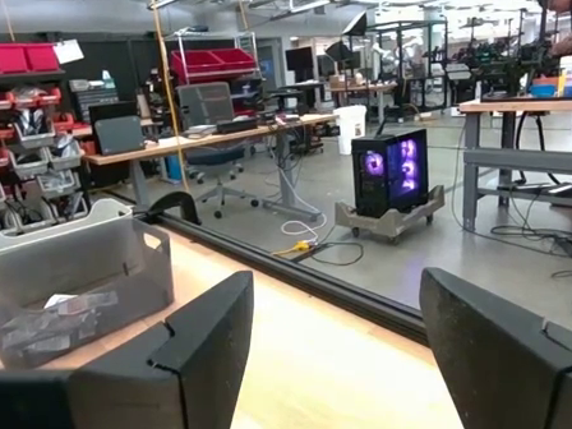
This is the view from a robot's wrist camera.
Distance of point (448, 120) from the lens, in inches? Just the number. 184.4
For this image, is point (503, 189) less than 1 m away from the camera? No.
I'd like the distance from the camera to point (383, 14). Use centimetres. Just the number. 461.3
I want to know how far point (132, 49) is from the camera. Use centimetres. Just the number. 442.5
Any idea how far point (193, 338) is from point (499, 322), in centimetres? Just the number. 5.3
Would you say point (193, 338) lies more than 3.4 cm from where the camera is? Yes.
